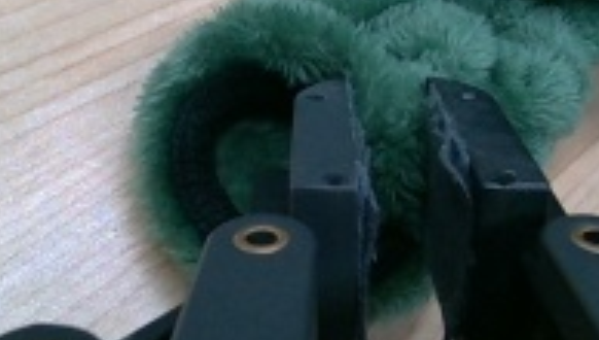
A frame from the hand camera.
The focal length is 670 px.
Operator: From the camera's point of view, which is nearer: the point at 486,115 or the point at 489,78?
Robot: The point at 486,115.
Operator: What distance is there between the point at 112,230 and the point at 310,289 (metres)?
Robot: 0.052 metres.
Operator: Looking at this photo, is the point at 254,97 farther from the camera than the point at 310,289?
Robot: Yes.
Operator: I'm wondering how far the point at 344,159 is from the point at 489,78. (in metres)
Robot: 0.041 metres.
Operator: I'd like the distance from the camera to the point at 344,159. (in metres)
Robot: 0.077 metres.
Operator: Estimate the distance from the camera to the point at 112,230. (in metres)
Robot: 0.106 metres.
